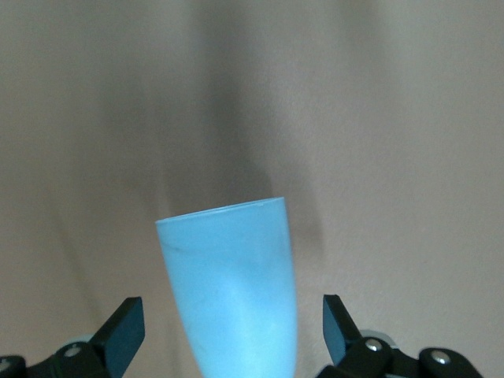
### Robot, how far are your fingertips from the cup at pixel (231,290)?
roughly 8 millimetres

